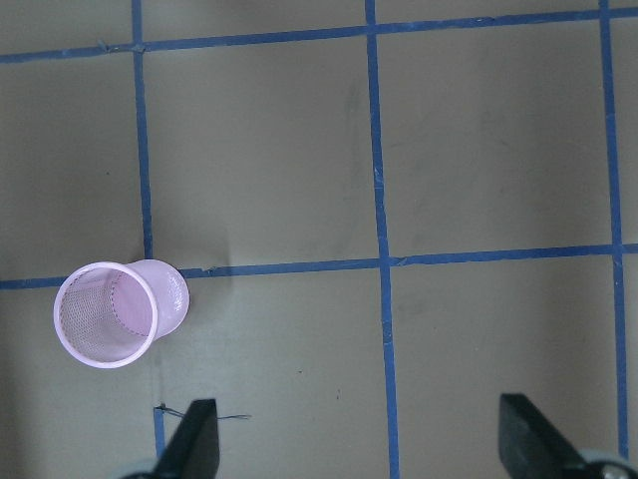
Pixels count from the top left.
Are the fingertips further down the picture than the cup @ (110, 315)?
Yes.
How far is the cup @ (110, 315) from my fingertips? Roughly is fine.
15 inches.
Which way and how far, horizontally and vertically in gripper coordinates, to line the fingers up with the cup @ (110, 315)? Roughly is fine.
Left: 9 inches; down: 2 inches.
